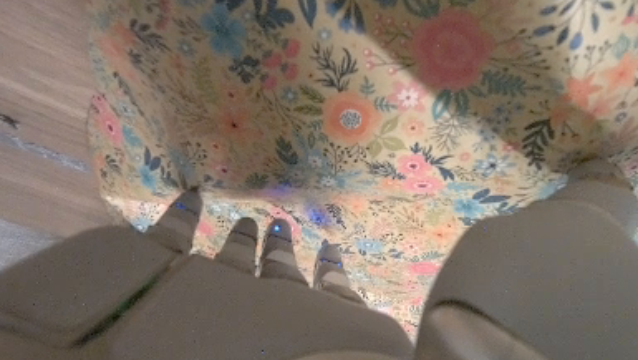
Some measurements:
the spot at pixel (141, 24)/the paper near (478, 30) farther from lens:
the spot at pixel (141, 24)
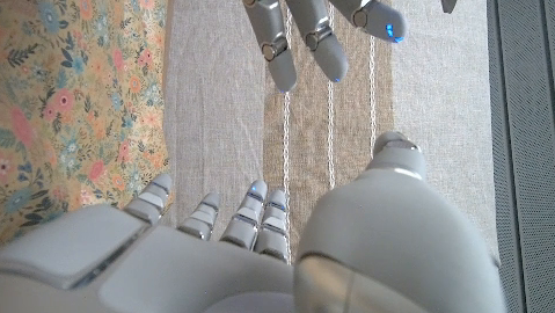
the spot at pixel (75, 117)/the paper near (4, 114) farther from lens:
the spot at pixel (75, 117)
